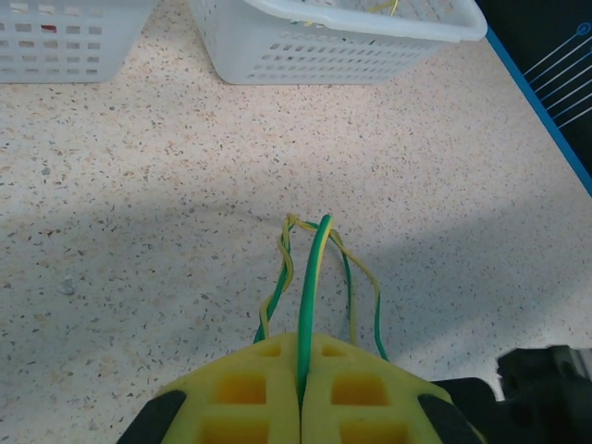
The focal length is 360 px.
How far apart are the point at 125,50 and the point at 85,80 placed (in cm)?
4.0

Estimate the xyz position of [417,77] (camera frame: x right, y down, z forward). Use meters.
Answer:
(0.149, -0.177, 0.439)

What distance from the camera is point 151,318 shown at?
0.200 m

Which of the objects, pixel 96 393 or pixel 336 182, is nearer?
pixel 96 393

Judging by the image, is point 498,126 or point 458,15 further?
point 498,126

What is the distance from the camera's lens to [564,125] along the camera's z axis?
0.581 m

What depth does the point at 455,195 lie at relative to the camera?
1.223 ft

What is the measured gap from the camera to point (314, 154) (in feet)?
1.009

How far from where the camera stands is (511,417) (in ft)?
0.327

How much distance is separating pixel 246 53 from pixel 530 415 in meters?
0.250

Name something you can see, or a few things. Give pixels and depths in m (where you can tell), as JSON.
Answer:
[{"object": "yellow-green cable", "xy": [310, 268]}, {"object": "tabletop", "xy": [139, 231], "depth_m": 0.217}, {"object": "white basket", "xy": [351, 51], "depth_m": 0.282}]

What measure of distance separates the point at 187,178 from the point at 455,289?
242 millimetres

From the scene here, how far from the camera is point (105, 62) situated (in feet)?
0.722

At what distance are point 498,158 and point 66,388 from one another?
1.571 ft

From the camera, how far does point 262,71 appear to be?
11.10 inches

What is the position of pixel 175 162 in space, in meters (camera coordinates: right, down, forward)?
(-0.083, -0.041, 0.247)

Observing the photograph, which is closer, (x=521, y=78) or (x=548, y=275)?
(x=548, y=275)

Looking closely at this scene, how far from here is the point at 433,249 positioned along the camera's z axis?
0.323 m
